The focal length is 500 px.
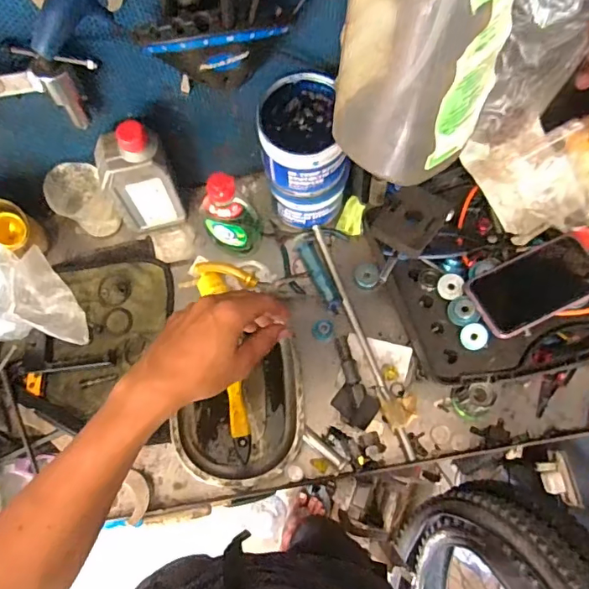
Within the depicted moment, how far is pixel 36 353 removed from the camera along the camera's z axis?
2.020 ft

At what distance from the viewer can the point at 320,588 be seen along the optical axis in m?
0.478

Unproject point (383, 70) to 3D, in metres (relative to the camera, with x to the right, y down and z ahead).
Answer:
(0.039, -0.098, 0.224)

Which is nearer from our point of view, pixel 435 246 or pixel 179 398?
pixel 179 398

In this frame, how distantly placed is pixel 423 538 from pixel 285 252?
0.828m

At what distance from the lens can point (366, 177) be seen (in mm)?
614

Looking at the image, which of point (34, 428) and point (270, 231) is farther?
point (270, 231)

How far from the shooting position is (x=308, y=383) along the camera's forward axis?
623 millimetres

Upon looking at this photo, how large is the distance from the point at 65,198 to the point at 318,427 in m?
0.435

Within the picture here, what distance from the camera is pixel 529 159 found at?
0.614m

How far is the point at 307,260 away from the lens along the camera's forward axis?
2.170 ft

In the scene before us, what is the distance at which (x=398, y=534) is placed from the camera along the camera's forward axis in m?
1.230

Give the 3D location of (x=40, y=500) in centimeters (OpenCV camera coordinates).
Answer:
(-19.1, 15.5, 36.4)

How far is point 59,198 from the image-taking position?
2.087 feet

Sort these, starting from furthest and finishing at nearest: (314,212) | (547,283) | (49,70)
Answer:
(547,283) → (314,212) → (49,70)

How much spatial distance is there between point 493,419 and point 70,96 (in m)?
0.584

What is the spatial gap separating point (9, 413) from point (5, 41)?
0.407 m

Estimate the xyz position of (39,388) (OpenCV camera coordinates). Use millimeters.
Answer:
(-314, 115, 602)

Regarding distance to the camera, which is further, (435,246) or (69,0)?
(435,246)

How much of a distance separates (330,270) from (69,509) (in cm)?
41.4

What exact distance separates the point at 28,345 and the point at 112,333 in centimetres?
10.1

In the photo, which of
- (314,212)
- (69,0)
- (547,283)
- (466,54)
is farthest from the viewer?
(547,283)

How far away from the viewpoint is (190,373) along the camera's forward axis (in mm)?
398
